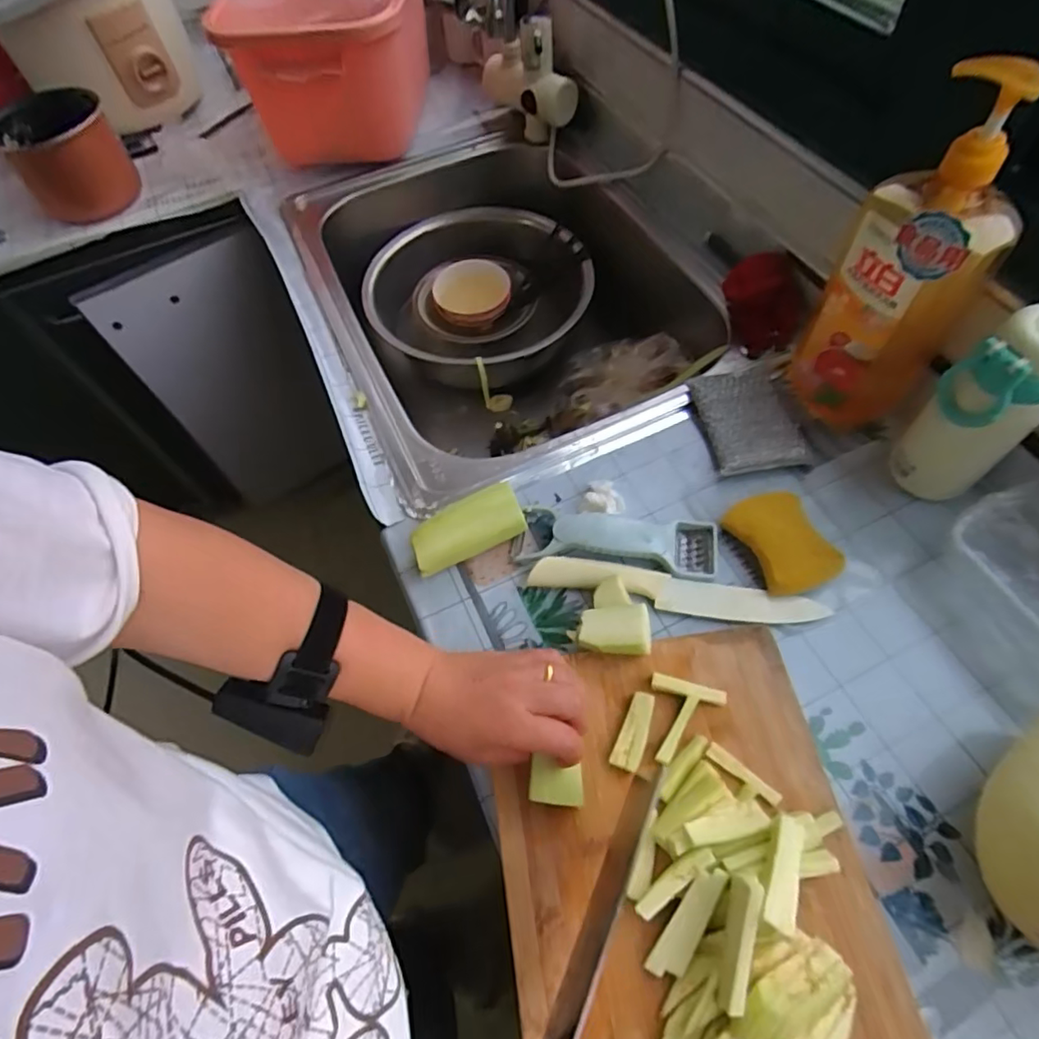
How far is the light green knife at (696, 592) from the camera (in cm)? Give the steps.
Edge pixels: (531, 567), (819, 619)
Real size across the line of sight ≈ 25.2 cm
Apparent size = √((819 − 531)² + (619 − 567)²) = 293 px
Focal length ≈ 580 px
Distance = focal length × real size / apparent size = 580 × 25.2 / 293 = 49.9 cm
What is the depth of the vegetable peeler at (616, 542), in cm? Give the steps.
Edge pixels: (516, 541), (717, 558)
Real size across the line of sight ≈ 18.3 cm
Apparent size = √((717 − 516)² + (558 − 541)²) = 202 px
Distance = focal length × real size / apparent size = 580 × 18.3 / 202 = 52.5 cm
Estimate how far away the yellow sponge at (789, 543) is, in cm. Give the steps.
Edge pixels: (750, 496), (817, 588)
Real size across the line of sight ≈ 10.1 cm
Apparent size = √((817 − 750)² + (588 − 496)²) = 114 px
Distance = focal length × real size / apparent size = 580 × 10.1 / 114 = 51.4 cm
